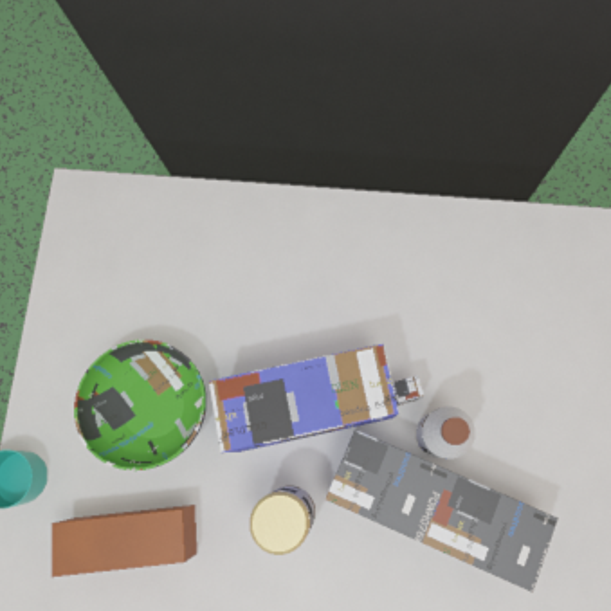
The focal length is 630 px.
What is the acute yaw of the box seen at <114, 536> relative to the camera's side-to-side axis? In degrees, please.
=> 5
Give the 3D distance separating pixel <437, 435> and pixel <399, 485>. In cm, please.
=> 8.1
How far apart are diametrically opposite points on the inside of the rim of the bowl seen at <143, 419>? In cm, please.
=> 15.4
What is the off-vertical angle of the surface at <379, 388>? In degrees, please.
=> 90
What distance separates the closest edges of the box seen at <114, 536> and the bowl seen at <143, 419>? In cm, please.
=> 4.9
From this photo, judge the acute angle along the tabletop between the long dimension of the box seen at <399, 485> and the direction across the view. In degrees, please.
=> 24
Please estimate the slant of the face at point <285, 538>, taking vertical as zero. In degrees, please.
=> 89
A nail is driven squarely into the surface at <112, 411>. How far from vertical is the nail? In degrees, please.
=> 32
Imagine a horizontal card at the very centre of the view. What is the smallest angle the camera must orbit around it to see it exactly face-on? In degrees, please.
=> 14
